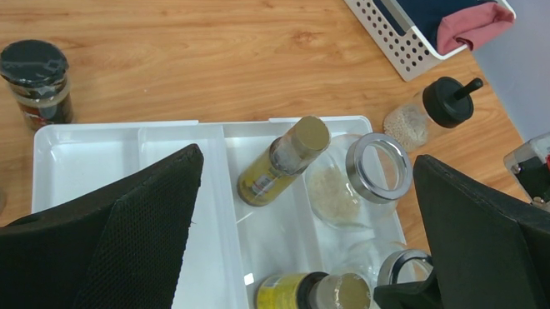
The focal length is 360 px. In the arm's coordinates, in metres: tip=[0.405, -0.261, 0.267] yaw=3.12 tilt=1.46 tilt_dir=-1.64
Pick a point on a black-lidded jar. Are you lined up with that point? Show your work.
Black-lidded jar: at (33, 67)
Where the gripper would land if it went straight down: (207, 259)
Offset right in the image ≈ -0.160 m
Offset up in the image ≈ 0.099 m
Image right, in the arm's axes = (cos(yaw), sin(yaw)) = (cos(3.12), sin(3.12)) = (-1.000, 0.022)
Image up, in the arm's axes = (-sin(yaw), cos(yaw)) = (-0.022, -1.000)
Move = offset right × image right + offset up × image up = -0.160 × (-1.000, 0.022) + 0.099 × (-0.022, -1.000) = (0.158, -0.103) m
Goal = tip + move = (0.405, -0.261) + (0.158, -0.103) = (0.563, -0.364) m
Length of the move = √(0.158² + (-0.103)²) = 0.189 m
Lined up (within 0.02 m)? 0.189 ≥ 0.02, so no
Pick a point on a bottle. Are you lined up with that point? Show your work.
Bottle: at (274, 171)
Where the gripper would land if it went straight down: (207, 259)
Offset right in the image ≈ 0.031 m
Offset up in the image ≈ 0.059 m
Image right, in the arm's axes = (cos(yaw), sin(yaw)) = (cos(3.12), sin(3.12)) = (-1.000, 0.022)
Image up, in the arm's axes = (-sin(yaw), cos(yaw)) = (-0.022, -1.000)
Move = offset right × image right + offset up × image up = 0.031 × (-1.000, 0.022) + 0.059 × (-0.022, -1.000) = (-0.032, -0.058) m
Goal = tip + move = (0.405, -0.261) + (-0.032, -0.058) = (0.373, -0.319) m
Length of the move = √((-0.032)² + (-0.058)²) = 0.066 m
Lined up (within 0.02 m)? 0.066 ≥ 0.02, so no
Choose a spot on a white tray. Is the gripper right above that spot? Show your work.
White tray: at (87, 155)
Where the gripper would land if it went straight down: (207, 259)
Offset right in the image ≈ -0.128 m
Offset up in the image ≈ 0.081 m
Image right, in the arm's axes = (cos(yaw), sin(yaw)) = (cos(3.12), sin(3.12)) = (-1.000, 0.022)
Image up, in the arm's axes = (-sin(yaw), cos(yaw)) = (-0.022, -1.000)
Move = offset right × image right + offset up × image up = -0.128 × (-1.000, 0.022) + 0.081 × (-0.022, -1.000) = (0.126, -0.084) m
Goal = tip + move = (0.405, -0.261) + (0.126, -0.084) = (0.531, -0.345) m
Length of the move = √(0.126² + (-0.084)²) = 0.151 m
Lined up (within 0.02 m)? 0.151 ≥ 0.02, so no
